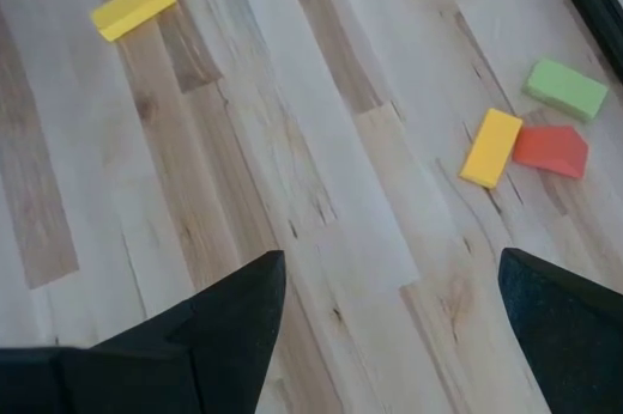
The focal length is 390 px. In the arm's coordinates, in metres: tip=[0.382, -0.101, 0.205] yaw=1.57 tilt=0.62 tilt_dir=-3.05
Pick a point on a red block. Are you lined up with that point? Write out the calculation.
Red block: pixel (551, 151)
Where the gripper would land if lowered straight down: (387, 293)
Offset right in the picture: about 0.131 m
Offset up in the picture: about 0.109 m
Picture right, in the arm's axes = (cos(yaw), sin(yaw)) = (cos(1.57), sin(1.57)) = (0.001, 1.000)
Picture up, in the arm's axes = (-sin(yaw), cos(yaw)) = (-1.000, 0.001)
Move = offset right * picture right + offset up * picture up = 0.131 * (0.001, 1.000) + 0.109 * (-1.000, 0.001) = (-0.109, 0.131) m
Target = tip + move = (0.382, -0.101) + (-0.109, 0.131) = (0.273, 0.030) m
Length of the move = sqrt((-0.109)^2 + 0.131^2) = 0.170 m
Lined up (within 0.02 m)? 0.170 >= 0.02, so no
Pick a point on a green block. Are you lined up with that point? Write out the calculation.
Green block: pixel (567, 90)
Where the gripper would land if lowered straight down: (387, 293)
Offset right in the picture: about 0.150 m
Offset up in the picture: about 0.163 m
Picture right, in the arm's axes = (cos(yaw), sin(yaw)) = (cos(1.57), sin(1.57)) = (0.001, 1.000)
Picture up, in the arm's axes = (-sin(yaw), cos(yaw)) = (-1.000, 0.001)
Move = offset right * picture right + offset up * picture up = 0.150 * (0.001, 1.000) + 0.163 * (-1.000, 0.001) = (-0.163, 0.150) m
Target = tip + move = (0.382, -0.101) + (-0.163, 0.150) = (0.219, 0.049) m
Length of the move = sqrt((-0.163)^2 + 0.150^2) = 0.222 m
Lined up (within 0.02 m)? 0.222 >= 0.02, so no
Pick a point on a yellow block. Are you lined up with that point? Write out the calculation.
Yellow block: pixel (491, 147)
Where the gripper would land if lowered straight down: (387, 293)
Offset right in the picture: about 0.086 m
Offset up in the picture: about 0.114 m
Picture right, in the arm's axes = (cos(yaw), sin(yaw)) = (cos(1.57), sin(1.57)) = (0.001, 1.000)
Picture up, in the arm's axes = (-sin(yaw), cos(yaw)) = (-1.000, 0.001)
Move = offset right * picture right + offset up * picture up = 0.086 * (0.001, 1.000) + 0.114 * (-1.000, 0.001) = (-0.114, 0.086) m
Target = tip + move = (0.382, -0.101) + (-0.114, 0.086) = (0.268, -0.015) m
Length of the move = sqrt((-0.114)^2 + 0.086^2) = 0.143 m
Lined up (within 0.02 m)? 0.143 >= 0.02, so no
